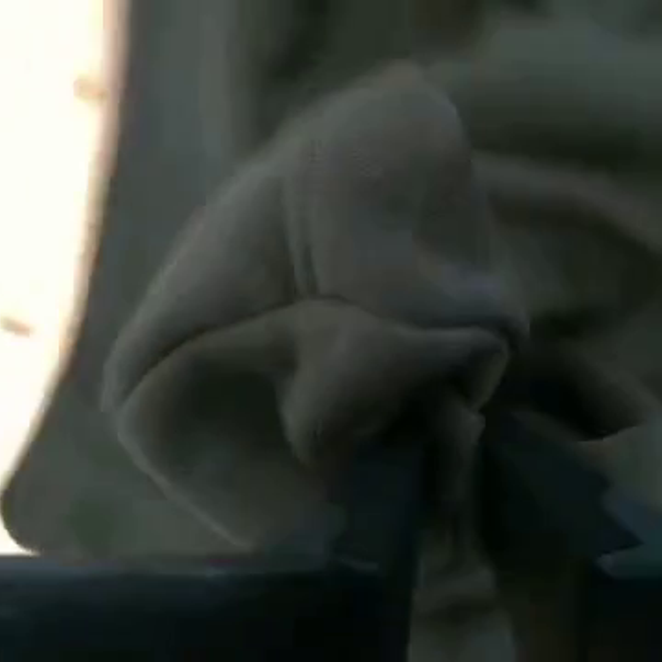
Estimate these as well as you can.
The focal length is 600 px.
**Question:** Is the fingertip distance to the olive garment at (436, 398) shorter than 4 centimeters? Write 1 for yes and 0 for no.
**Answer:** 1

